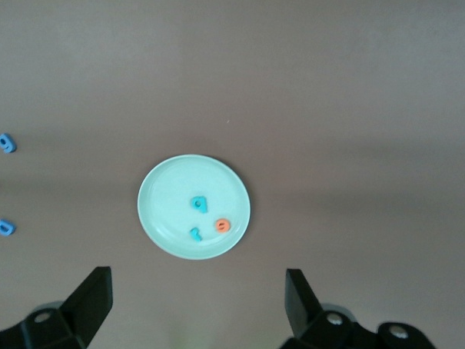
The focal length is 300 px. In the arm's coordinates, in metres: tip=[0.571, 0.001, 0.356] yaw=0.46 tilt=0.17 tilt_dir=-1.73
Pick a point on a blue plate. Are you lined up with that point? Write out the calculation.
Blue plate: at (185, 181)
Going straight down, the gripper lands at: (233, 149)
Gap right in the image ≈ -0.084 m
Gap up in the image ≈ -0.059 m
Image right, in the arm's axes = (cos(yaw), sin(yaw)) = (cos(0.46), sin(0.46)) = (0.896, 0.444)
Image up, in the arm's axes = (-sin(yaw), cos(yaw)) = (-0.444, 0.896)
Move = gap right × image right + gap up × image up = -0.084 × (0.896, 0.444) + (-0.059) × (-0.444, 0.896) = (-0.049, -0.090) m
Target = tip + move = (0.571, 0.001) + (-0.049, -0.090) = (0.522, -0.089) m
Length of the move = √((-0.049)² + (-0.090)²) = 0.102 m
Lined up (within 0.02 m)? 0.102 ≥ 0.02, so no
